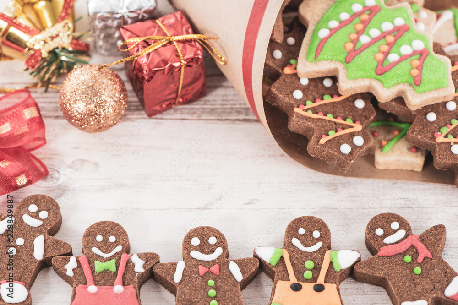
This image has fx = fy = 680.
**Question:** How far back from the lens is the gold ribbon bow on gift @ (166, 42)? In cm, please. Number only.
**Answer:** 35.8

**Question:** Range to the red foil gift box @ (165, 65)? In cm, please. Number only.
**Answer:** 35.6

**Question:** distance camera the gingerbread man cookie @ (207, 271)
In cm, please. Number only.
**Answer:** 32.2

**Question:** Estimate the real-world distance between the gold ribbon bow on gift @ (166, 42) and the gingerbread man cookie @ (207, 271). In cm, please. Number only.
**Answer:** 12.1

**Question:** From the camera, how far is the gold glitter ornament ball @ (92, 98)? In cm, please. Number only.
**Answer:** 35.0

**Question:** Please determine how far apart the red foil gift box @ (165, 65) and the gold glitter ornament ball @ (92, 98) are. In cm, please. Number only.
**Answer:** 4.1

